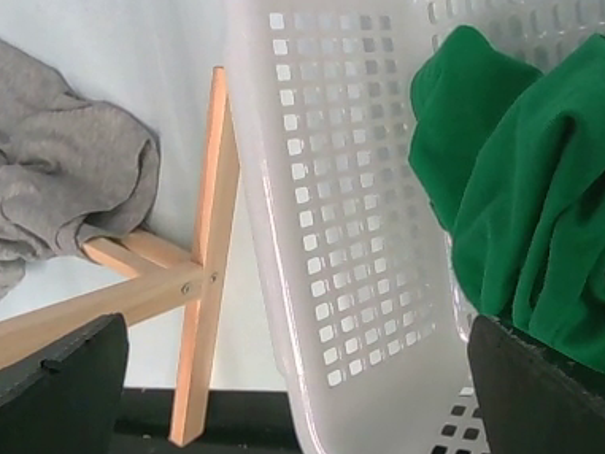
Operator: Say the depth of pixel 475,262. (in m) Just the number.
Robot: 0.214
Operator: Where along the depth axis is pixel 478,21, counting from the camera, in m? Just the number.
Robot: 0.289
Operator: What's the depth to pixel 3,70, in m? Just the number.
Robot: 0.506
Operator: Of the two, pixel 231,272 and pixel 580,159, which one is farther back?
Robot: pixel 231,272
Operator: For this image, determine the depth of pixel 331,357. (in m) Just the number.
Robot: 0.275
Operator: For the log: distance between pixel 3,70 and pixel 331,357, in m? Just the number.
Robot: 0.391
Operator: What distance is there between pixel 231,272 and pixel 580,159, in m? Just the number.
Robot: 0.294
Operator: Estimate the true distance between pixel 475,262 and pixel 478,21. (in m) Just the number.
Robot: 0.133
